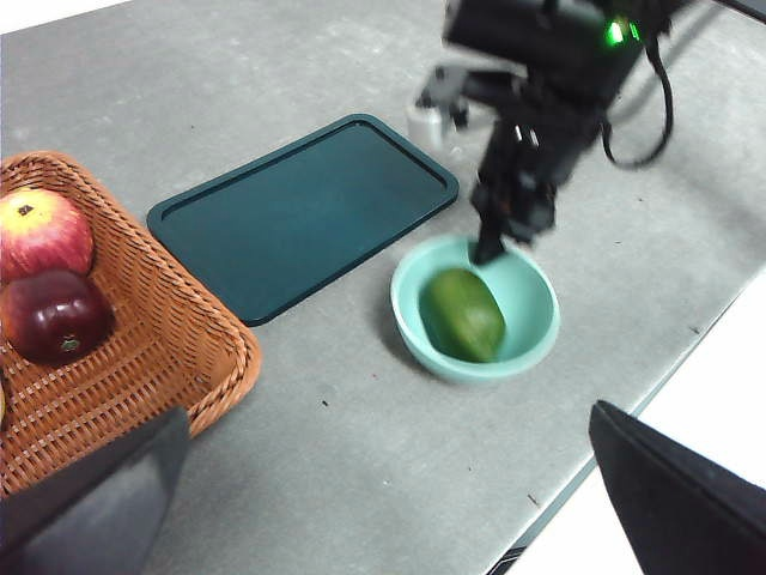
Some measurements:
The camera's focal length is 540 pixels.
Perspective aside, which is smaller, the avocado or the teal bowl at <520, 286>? the avocado
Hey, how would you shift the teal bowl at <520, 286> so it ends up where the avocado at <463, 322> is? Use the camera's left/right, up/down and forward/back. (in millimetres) 47 mm left, 27 mm down and 25 mm back
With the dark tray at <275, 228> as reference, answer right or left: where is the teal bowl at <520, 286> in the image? right
